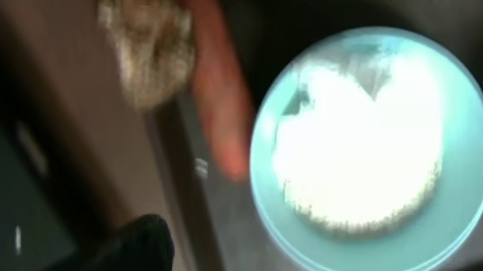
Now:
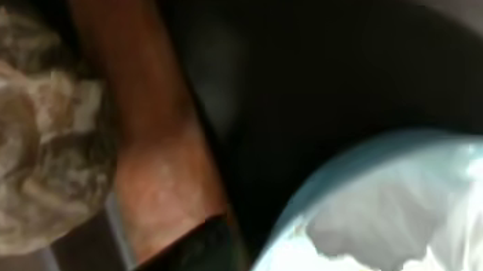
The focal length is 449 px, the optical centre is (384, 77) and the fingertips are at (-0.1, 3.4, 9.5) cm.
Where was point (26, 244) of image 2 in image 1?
[156, 92]
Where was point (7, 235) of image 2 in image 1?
[148, 88]
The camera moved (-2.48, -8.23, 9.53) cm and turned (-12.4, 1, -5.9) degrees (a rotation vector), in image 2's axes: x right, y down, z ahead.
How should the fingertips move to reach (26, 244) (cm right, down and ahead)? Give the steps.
Same point in image 1: (156, 92)
Lens distortion: small
Corrected for the turn = (156, 92) rotated by (12.4, -1, 5.9) degrees = (146, -31)
Disparity in y = -31 - 244 = -275 px
Pixels from centre = -31 - 77 = -108 px
Depth = (focal length × move down - pixels from centre × move ahead) / disparity = (449 × (-8.23) - (-108) × 9.53) / (-275) = (-3695.27 - (-1029.24)) / (-275) = -2666.03 / (-275) = 9.7 cm
Right of the camera ≈ -7.9 cm
Down from the camera ≈ 3.7 cm
From the fingertips = (right, down, depth) - fingertips = (-7.9, 3.7, 9.7) - (-0.1, 3.4, 9.5) = (-7.8, 0.3, 0.2) cm
Between the fingers? no
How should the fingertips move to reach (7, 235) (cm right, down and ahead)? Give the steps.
Same point in image 1: (148, 88)
Lens distortion: small
Corrected for the turn = (148, 88) rotated by (12.4, -1, 5.9) degrees = (137, -36)
Disparity in y = -36 - 235 = -271 px
Pixels from centre = -36 - 77 = -113 px
Depth = (focal length × move down - pixels from centre × move ahead) / disparity = (449 × (-8.23) - (-113) × 9.53) / (-271) = (-3695.27 - (-1076.89)) / (-271) = -2618.38 / (-271) = 9.7 cm
Right of the camera = (x - centre x) × depth / focal length = (7 - 384) × 9.7 / 449 = -8.1 cm
Down from the camera = (y - centre y) × depth / focal length = (235 - 77) × 9.7 / 449 = 3.4 cm
From the fingertips = (right, down, depth) - fingertips = (-8.1, 3.4, 9.7) - (-0.1, 3.4, 9.5) = (-8.0, 0.0, 0.2) cm
Between the fingers? no
